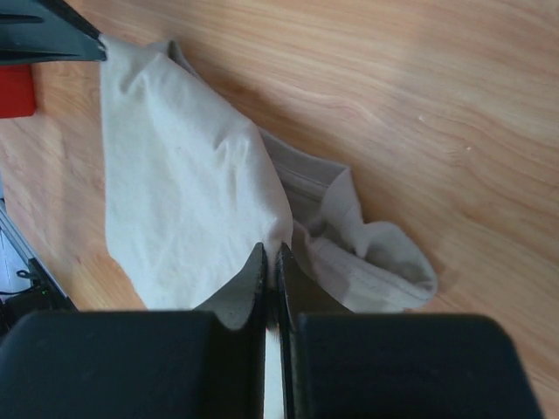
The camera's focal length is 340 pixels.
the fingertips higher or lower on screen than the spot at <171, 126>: lower
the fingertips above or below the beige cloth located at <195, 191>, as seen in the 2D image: below
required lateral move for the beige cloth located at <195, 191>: left
